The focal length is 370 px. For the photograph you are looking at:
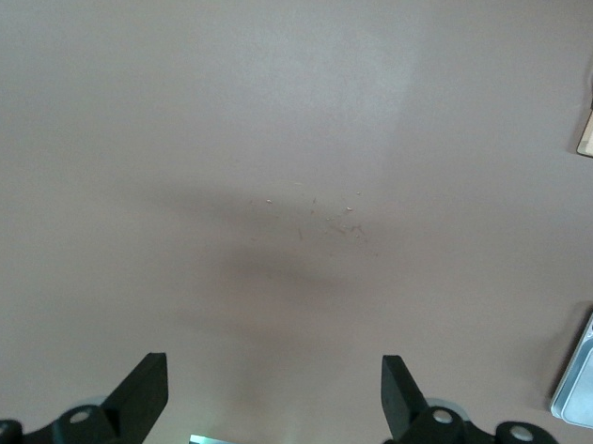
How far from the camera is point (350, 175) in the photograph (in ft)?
1.682

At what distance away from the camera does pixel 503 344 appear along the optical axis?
0.572m

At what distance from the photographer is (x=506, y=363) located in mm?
580

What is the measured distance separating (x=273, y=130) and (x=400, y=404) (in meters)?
0.428

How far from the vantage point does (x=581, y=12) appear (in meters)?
0.456

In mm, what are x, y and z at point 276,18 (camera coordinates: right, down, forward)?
(-25, -261, 466)

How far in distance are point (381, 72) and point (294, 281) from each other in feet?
1.042

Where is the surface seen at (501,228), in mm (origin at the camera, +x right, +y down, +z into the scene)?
(299, 10, 526)

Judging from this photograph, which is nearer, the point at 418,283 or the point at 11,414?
the point at 418,283

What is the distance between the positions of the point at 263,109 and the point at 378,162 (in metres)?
0.174

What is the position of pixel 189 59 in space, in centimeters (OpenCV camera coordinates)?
(-14.1, -21.4, 48.0)

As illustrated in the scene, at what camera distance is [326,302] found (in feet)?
1.842

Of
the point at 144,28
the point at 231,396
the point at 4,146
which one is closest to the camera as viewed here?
the point at 144,28

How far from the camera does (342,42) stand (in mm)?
471

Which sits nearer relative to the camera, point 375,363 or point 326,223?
point 326,223

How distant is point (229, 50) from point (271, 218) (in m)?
0.232

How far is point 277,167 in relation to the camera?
512mm

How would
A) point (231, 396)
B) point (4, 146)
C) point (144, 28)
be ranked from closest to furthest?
point (144, 28) < point (4, 146) < point (231, 396)

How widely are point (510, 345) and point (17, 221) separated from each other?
78.4 cm

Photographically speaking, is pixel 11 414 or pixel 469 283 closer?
pixel 469 283

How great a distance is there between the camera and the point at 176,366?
59.6 cm

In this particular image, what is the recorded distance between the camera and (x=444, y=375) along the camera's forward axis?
588mm

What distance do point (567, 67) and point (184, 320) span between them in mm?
649
